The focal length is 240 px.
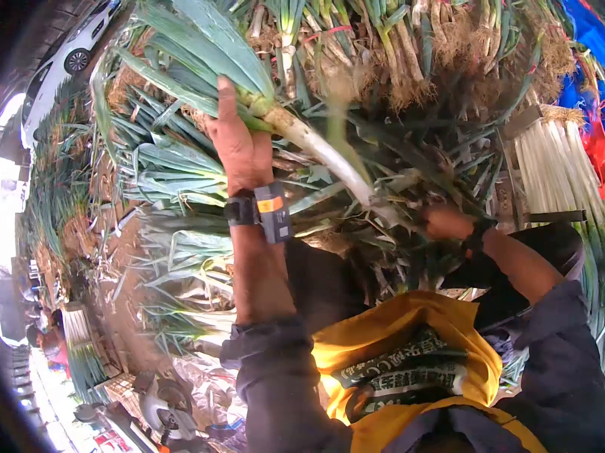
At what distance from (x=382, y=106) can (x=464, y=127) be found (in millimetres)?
354

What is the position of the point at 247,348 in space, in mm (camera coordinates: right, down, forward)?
(-69, 145, 246)

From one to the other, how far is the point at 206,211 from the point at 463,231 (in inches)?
29.02

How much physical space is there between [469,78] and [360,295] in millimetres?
861

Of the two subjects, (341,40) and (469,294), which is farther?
(469,294)

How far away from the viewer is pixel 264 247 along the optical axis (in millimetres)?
299

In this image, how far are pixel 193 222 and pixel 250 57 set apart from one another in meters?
0.644

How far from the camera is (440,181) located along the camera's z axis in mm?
589

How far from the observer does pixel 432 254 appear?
0.586m

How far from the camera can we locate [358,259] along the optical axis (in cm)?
69.7

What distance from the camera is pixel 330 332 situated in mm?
361

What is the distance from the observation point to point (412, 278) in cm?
64.6

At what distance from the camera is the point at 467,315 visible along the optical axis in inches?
12.73

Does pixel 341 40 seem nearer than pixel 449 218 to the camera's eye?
No

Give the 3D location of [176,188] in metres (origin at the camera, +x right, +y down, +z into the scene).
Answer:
(-0.418, -0.124, 0.684)

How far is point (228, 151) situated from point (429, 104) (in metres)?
0.614

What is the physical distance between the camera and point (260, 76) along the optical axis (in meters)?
0.259

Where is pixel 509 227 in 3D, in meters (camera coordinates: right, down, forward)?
(0.775, 0.006, 0.623)

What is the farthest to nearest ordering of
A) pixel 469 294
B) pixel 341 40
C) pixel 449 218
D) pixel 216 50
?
pixel 469 294
pixel 341 40
pixel 449 218
pixel 216 50

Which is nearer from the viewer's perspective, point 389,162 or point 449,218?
point 449,218

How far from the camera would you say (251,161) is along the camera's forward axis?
27.6cm

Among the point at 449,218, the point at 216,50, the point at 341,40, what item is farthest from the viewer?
the point at 341,40

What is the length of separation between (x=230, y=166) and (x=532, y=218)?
73.3 cm
